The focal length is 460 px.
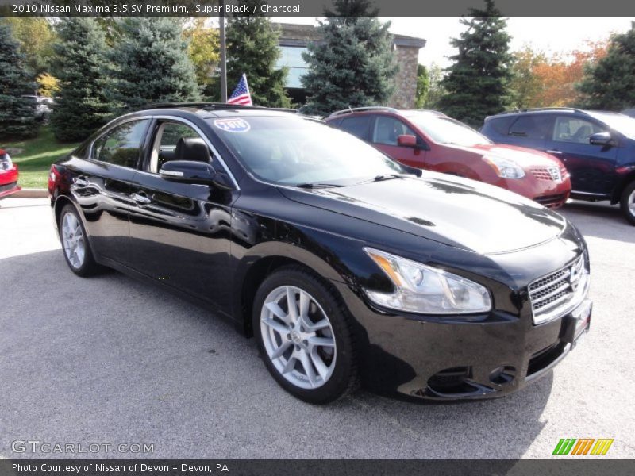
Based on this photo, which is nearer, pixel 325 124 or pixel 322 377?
pixel 322 377

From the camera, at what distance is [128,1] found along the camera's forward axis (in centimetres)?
1791

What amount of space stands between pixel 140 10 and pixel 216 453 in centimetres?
1769

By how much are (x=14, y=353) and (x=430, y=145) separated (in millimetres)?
5536

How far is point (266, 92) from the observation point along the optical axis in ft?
69.7

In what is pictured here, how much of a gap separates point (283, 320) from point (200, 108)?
1910 millimetres

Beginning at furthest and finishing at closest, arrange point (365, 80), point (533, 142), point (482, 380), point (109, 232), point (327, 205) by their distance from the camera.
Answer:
point (365, 80)
point (533, 142)
point (109, 232)
point (327, 205)
point (482, 380)

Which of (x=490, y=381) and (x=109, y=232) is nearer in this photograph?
(x=490, y=381)

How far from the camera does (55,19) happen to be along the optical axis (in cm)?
2355

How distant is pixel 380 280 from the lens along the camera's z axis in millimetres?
2117

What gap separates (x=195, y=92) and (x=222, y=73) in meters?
5.91

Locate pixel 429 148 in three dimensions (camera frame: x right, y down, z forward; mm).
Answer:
(1616, -1294, 6648)

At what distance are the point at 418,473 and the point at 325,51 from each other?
17166 millimetres

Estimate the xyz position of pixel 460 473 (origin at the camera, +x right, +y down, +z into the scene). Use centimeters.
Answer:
(64, 105, 205)

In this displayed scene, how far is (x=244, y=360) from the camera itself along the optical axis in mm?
3006

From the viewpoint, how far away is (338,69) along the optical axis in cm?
1720

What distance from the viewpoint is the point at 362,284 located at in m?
2.16

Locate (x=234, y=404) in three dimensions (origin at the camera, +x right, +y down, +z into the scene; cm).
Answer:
(-46, 92, 254)

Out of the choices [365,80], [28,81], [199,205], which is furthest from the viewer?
[28,81]

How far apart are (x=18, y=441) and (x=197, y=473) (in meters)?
0.93

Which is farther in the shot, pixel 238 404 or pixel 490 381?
pixel 238 404

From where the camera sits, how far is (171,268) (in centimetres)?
331

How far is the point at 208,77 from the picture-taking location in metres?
22.5
